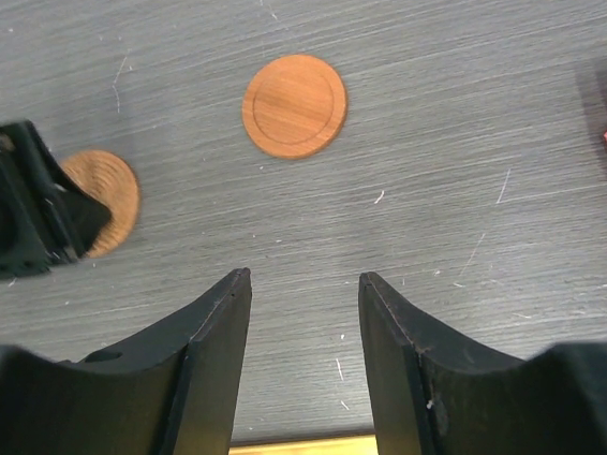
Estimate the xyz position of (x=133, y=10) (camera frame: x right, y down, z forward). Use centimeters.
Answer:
(-16.4, -21.0, 40.7)

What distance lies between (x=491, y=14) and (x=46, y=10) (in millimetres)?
427

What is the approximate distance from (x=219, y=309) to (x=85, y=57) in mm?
408

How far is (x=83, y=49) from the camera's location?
0.41 m

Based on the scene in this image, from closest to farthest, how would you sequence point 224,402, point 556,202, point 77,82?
1. point 224,402
2. point 556,202
3. point 77,82

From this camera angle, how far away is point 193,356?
0.08 metres

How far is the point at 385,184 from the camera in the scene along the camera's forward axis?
33.3cm

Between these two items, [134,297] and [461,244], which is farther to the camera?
[134,297]

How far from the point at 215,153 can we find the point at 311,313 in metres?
0.16

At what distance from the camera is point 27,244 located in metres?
0.26

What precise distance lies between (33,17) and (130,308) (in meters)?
0.32

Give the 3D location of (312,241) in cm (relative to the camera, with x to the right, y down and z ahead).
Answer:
(0.7, 1.2, 33.9)

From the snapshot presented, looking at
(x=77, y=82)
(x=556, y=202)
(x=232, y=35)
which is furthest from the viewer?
(x=77, y=82)

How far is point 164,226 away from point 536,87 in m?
0.32

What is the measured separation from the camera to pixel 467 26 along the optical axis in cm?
33.5

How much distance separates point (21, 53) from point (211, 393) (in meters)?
0.48

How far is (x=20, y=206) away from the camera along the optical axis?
254mm

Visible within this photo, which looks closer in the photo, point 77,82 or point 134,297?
point 134,297

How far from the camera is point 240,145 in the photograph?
0.36m

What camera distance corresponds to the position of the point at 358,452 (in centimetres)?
30.5

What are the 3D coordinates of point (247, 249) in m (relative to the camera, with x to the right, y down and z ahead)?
(-0.046, 0.018, 0.350)

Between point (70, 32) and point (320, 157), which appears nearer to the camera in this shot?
point (320, 157)

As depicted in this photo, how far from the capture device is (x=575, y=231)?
0.980 feet
